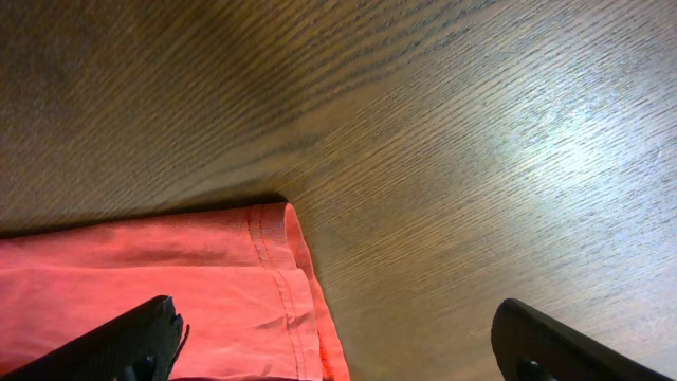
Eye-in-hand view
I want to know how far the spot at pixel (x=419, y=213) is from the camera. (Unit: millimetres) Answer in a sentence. The spot at pixel (x=419, y=213) appears at a camera distance of 182 millimetres.
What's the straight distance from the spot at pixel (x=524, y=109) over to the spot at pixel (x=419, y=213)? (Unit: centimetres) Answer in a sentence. The distance separating the spot at pixel (x=524, y=109) and the spot at pixel (x=419, y=213) is roughly 6.9 centimetres.
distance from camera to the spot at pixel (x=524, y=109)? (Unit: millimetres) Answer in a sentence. The spot at pixel (x=524, y=109) lies at roughly 151 millimetres from the camera.
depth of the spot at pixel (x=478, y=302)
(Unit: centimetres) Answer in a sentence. Seen from the camera, the spot at pixel (x=478, y=302) lies at a depth of 22.1 centimetres.
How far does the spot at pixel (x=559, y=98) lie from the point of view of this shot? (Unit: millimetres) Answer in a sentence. Looking through the camera, the spot at pixel (x=559, y=98) is about 148 millimetres away.
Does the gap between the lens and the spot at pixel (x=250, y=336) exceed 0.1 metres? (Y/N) Y
